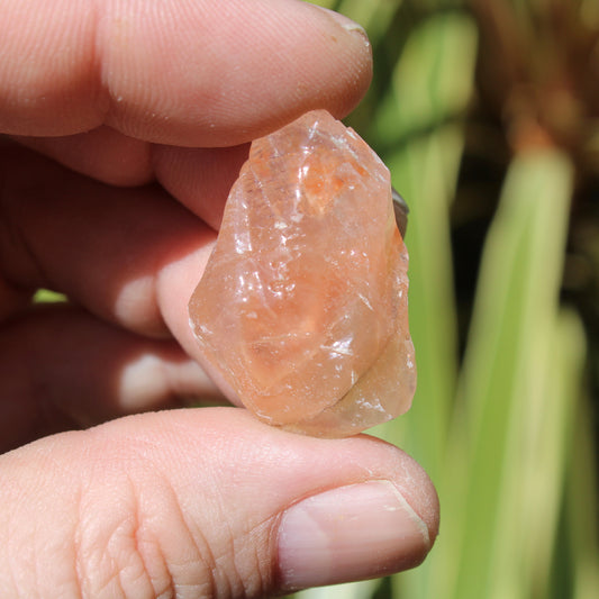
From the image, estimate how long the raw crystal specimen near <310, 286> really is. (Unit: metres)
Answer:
Around 0.034 m long.
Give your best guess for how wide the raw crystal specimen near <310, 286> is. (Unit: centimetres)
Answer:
roughly 2.3 cm
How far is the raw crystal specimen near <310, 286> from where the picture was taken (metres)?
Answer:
0.114 m from the camera.
